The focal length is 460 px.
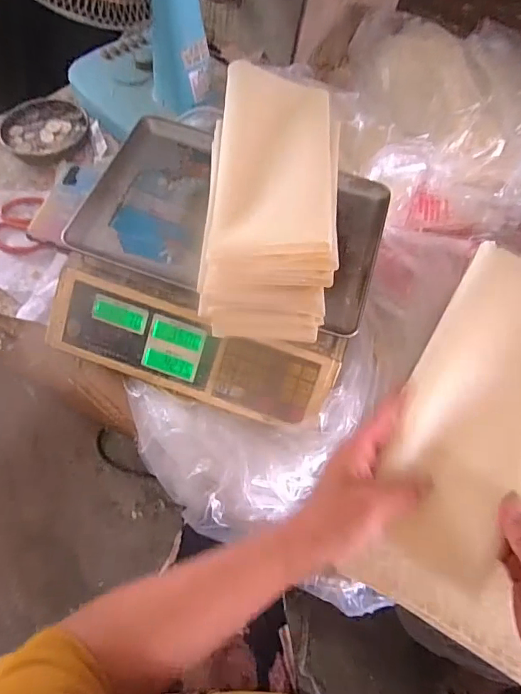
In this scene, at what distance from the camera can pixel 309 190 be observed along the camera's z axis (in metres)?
0.40

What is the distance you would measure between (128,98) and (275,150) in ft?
1.43

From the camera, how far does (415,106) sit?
68.8 cm

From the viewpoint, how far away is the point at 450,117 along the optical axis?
0.67m

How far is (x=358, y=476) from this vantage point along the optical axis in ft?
1.67

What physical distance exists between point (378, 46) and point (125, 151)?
18.13 inches

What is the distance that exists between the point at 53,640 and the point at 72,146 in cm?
66.7

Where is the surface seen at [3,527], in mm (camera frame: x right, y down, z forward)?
(-493, 346, 877)

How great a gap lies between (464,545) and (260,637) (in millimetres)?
263

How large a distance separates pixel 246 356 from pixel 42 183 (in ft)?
1.45

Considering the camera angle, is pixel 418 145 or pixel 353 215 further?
pixel 418 145

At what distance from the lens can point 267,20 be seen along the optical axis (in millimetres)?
750

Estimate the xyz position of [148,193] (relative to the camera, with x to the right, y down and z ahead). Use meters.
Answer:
(-0.134, -0.184, 0.549)

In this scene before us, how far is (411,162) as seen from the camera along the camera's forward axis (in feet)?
2.04

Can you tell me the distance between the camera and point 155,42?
0.65m

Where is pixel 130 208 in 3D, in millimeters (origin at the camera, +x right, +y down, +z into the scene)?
(-151, -161, 533)

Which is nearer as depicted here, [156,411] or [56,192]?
[156,411]

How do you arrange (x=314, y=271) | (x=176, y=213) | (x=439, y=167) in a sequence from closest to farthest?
(x=314, y=271) → (x=176, y=213) → (x=439, y=167)

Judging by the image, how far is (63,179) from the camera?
2.201 feet

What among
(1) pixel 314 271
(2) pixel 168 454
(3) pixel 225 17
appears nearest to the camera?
(1) pixel 314 271

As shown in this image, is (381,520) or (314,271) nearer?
(314,271)

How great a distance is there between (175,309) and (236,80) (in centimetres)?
24.8

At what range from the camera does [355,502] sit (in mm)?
503
